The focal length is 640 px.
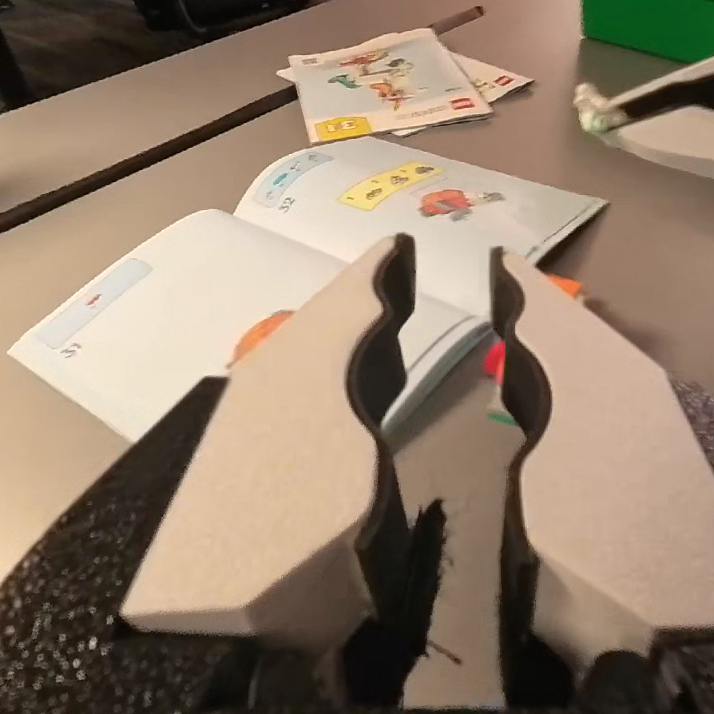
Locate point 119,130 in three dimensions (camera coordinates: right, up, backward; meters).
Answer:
(-0.164, 0.164, -0.480)

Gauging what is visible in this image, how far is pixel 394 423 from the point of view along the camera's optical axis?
0.24 meters

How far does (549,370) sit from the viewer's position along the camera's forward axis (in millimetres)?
94

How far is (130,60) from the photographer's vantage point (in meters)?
2.99

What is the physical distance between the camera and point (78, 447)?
261 mm

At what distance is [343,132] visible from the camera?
1.422ft

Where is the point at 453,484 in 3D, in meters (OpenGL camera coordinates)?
(0.035, -0.043, -0.222)

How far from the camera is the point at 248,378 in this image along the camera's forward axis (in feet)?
0.32

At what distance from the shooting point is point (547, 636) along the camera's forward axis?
2.98 inches

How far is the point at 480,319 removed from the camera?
267 millimetres

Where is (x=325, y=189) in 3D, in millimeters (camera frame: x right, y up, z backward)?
(-14, 92, -350)

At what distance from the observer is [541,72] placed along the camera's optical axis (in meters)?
0.48
